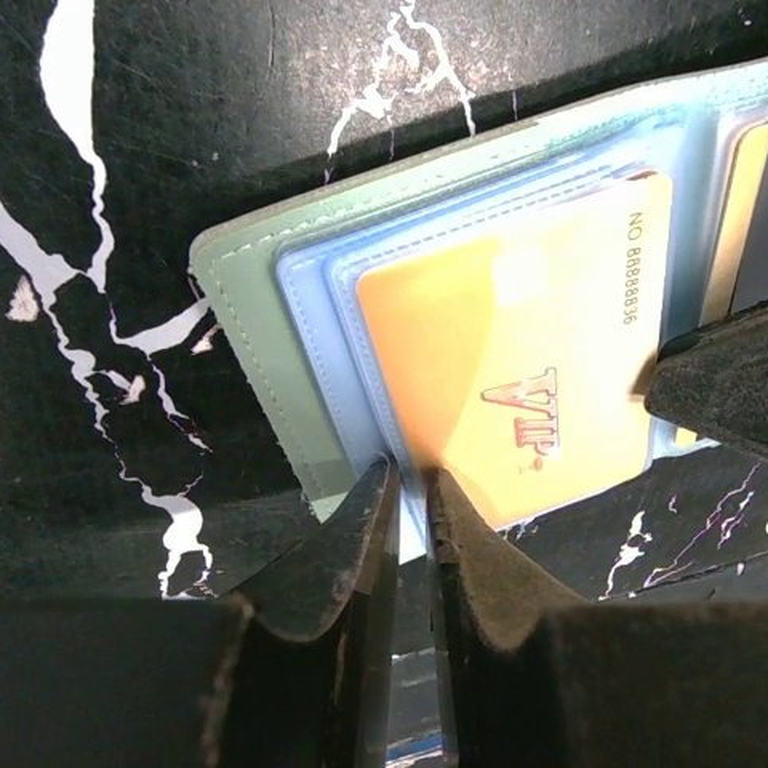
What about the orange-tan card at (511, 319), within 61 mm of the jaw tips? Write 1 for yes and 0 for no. 1
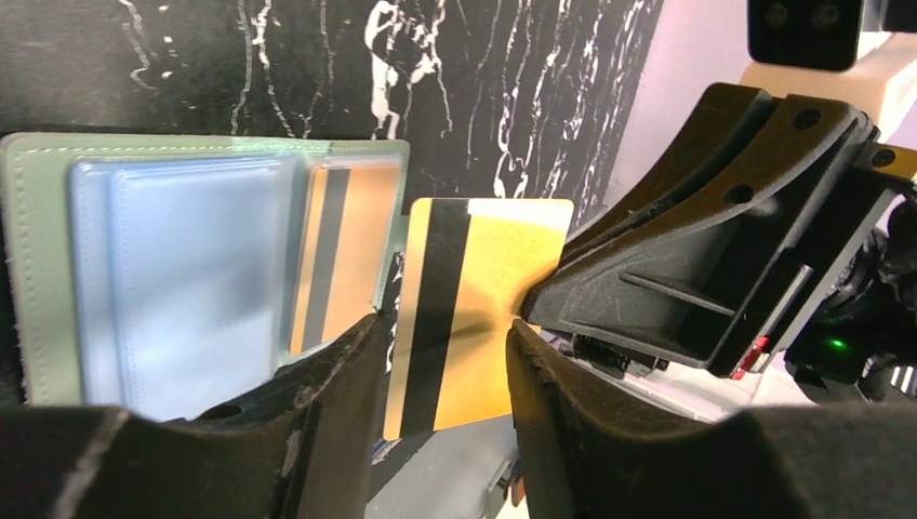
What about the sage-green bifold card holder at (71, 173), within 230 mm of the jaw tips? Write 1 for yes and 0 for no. 1
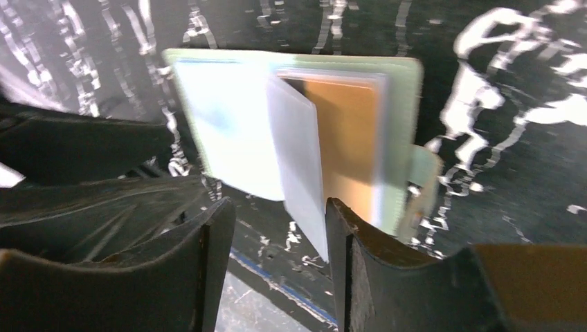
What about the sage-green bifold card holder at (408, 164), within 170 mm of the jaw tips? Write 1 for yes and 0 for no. 1
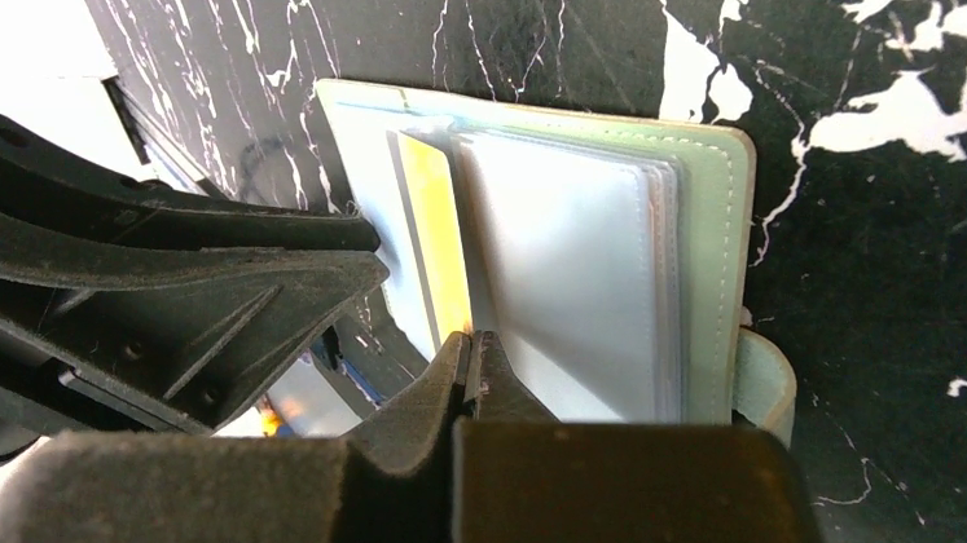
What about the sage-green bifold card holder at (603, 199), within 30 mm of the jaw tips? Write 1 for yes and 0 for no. 0
